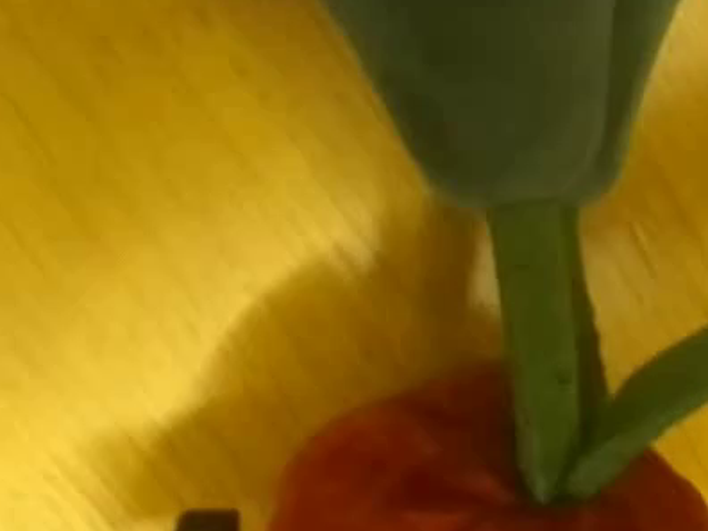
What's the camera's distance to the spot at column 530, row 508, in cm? That's 18.1 cm.
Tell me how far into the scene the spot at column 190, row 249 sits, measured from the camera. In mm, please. About 213 mm from the camera.
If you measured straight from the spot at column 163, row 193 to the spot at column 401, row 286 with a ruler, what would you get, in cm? I get 4.3 cm.
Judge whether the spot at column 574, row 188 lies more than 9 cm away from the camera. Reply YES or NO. YES
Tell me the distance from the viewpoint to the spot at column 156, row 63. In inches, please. Estimated at 8.0 in.
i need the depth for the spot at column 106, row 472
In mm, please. It's roughly 221 mm from the lens.
